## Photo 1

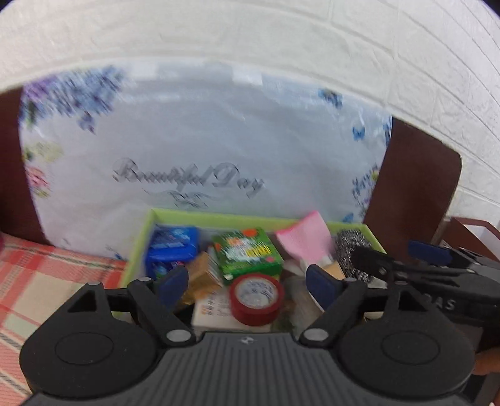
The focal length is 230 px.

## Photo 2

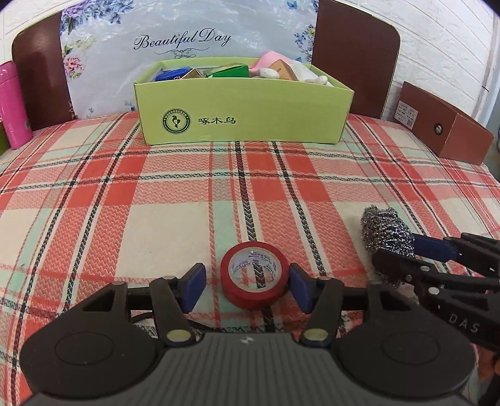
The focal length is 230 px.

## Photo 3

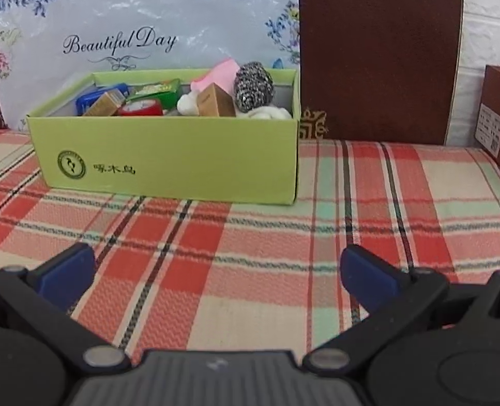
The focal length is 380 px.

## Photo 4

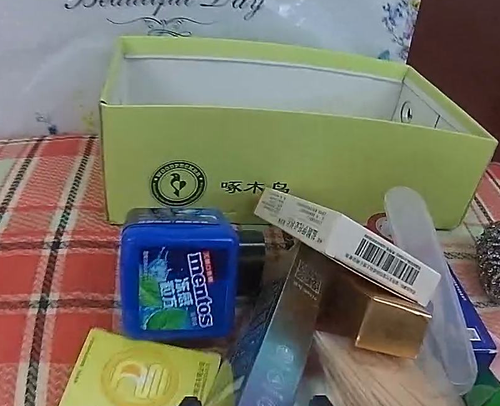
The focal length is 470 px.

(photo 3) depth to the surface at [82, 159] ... 14.3 inches
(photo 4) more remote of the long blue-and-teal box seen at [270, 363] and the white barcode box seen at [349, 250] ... the white barcode box
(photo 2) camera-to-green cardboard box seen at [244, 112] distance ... 10.5 inches
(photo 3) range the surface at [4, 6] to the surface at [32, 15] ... 2.4 inches
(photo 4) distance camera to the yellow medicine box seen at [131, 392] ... 7.2 inches
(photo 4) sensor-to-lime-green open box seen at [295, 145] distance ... 11.4 inches
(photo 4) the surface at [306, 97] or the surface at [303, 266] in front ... the surface at [303, 266]
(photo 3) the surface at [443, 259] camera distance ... 11.8 inches
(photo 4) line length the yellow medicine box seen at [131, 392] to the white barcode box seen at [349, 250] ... 4.4 inches
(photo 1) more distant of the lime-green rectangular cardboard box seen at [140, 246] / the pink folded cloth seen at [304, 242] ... the pink folded cloth
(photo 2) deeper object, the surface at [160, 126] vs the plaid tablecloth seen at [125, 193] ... the surface at [160, 126]
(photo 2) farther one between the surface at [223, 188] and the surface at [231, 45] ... the surface at [231, 45]
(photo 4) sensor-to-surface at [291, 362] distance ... 6.8 inches
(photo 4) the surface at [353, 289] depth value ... 8.1 inches
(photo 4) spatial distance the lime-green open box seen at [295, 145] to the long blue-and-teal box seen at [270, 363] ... 6.2 inches
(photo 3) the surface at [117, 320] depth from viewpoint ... 10.0 inches
